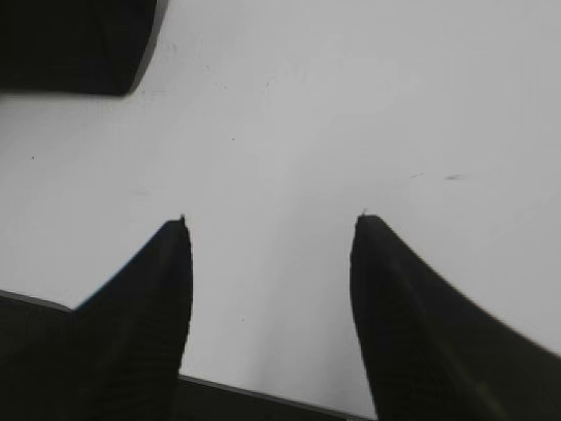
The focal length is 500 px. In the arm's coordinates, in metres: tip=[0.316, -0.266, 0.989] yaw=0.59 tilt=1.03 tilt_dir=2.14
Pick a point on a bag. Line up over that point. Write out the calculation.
Bag: at (61, 7)
Spot straight below the gripper: (257, 408)
Offset right in the picture ≈ -0.144 m
Offset up in the picture ≈ 0.253 m
Picture right, in the arm's axes = (cos(yaw), sin(yaw)) = (cos(0.59), sin(0.59)) = (0.831, 0.556)
Picture up, in the arm's axes = (-sin(yaw), cos(yaw)) = (-0.556, 0.831)
Move = offset right × picture right + offset up × picture up = -0.144 × (0.831, 0.556) + 0.253 × (-0.556, 0.831) = (-0.260, 0.130) m
Target = tip + move = (0.316, -0.266) + (-0.260, 0.130) = (0.056, -0.136) m
Length of the move = √((-0.260)² + 0.130²) = 0.291 m
Lined up before the move (within 0.02 m)? 0.291 ≥ 0.02, so no
